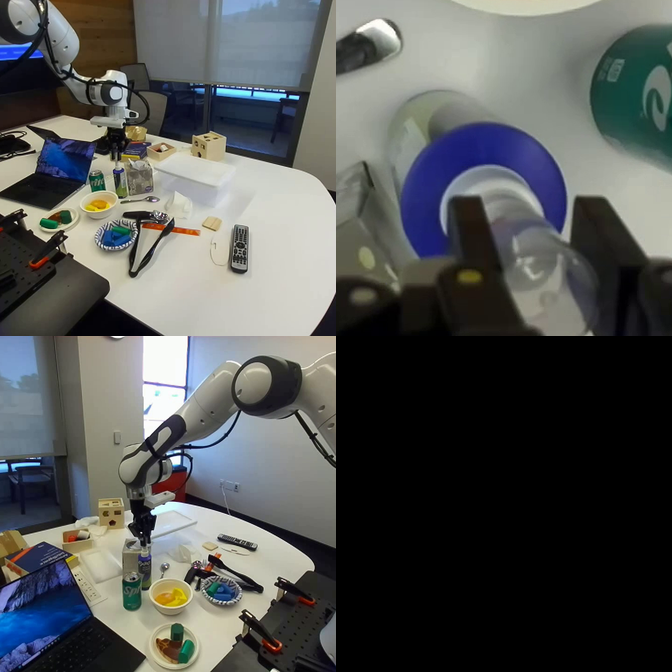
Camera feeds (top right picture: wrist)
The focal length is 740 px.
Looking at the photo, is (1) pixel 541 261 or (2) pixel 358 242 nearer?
(1) pixel 541 261

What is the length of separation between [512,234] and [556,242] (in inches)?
0.42

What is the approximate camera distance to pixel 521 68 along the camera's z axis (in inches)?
14.29

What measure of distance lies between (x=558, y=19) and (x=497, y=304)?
26.1 cm

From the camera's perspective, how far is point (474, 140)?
0.220 metres

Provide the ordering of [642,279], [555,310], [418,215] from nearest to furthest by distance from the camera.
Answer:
[642,279] < [555,310] < [418,215]

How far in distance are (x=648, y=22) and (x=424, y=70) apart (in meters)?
0.111

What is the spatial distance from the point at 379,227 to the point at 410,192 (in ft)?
0.108

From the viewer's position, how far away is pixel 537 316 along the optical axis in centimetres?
15.6

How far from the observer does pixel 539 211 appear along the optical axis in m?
0.191

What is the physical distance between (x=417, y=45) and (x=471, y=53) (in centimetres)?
2.7

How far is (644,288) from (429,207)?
9.9cm

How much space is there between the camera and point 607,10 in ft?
1.202

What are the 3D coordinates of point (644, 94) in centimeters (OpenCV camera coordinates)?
(5.3, -2.8, 29.8)

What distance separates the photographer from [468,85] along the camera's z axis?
360 millimetres

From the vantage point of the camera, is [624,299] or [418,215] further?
[418,215]

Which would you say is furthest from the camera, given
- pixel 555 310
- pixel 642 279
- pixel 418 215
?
pixel 418 215

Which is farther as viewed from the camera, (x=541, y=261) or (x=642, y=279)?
(x=541, y=261)

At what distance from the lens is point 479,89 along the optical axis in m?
0.361

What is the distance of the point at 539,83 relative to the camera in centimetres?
36.6

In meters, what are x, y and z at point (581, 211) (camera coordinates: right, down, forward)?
(0.016, 0.009, 0.164)

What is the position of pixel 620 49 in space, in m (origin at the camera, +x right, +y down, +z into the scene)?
(0.051, -0.054, 0.346)

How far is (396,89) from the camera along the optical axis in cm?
35.3
